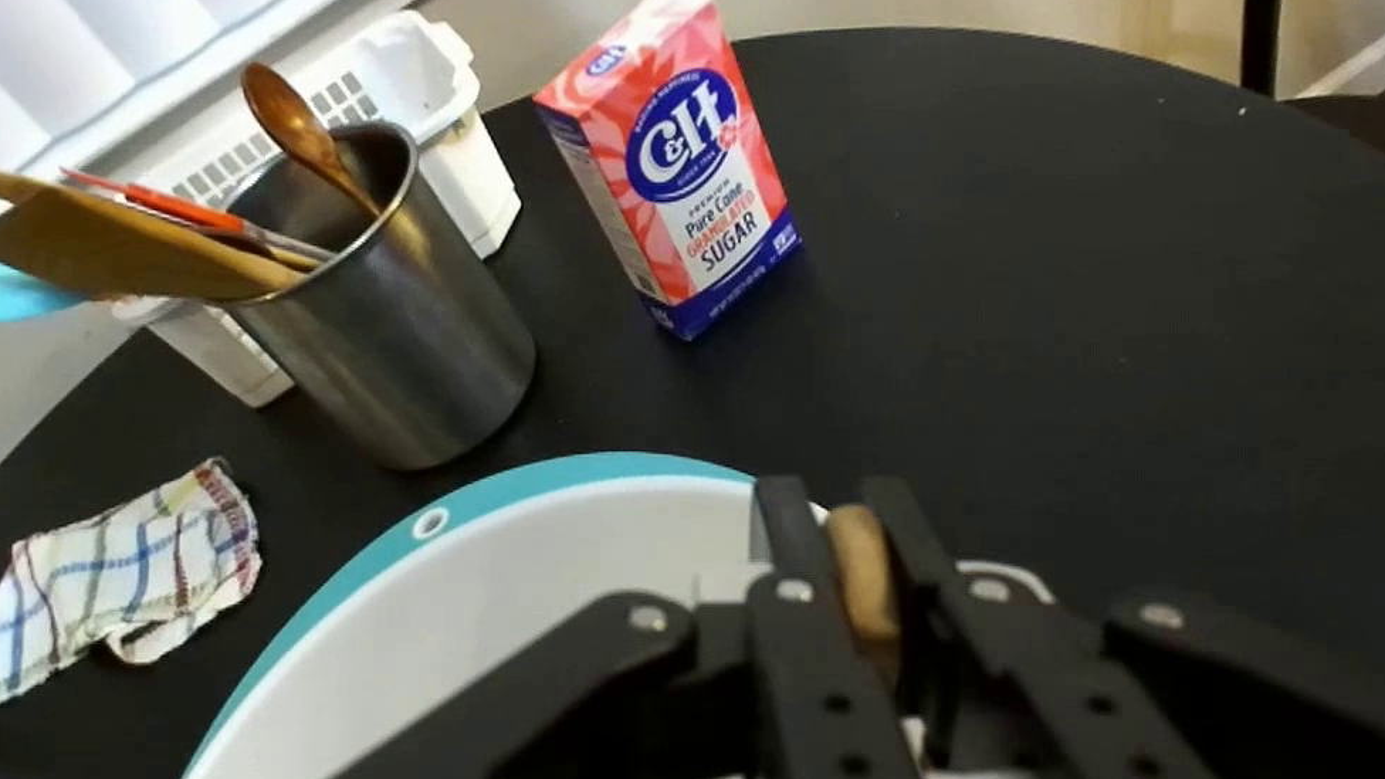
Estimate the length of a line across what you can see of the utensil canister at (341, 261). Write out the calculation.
Actual size ≈ 20.4 cm
Opposite edges: (279, 157), (457, 454)
Apparent size = √((457 − 279)² + (454 − 157)²) = 346 px
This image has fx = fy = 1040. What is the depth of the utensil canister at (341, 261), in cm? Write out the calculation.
Depth = focal length × actual size / apparent size = 1040 × 20.4 / 346 = 61.3 cm
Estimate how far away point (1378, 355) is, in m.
0.454
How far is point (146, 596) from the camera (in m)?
0.647
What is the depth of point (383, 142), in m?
0.589
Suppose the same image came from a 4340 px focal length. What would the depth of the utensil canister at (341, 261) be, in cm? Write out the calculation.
Depth = focal length × actual size / apparent size = 4340 × 20.4 / 346 = 255.9 cm
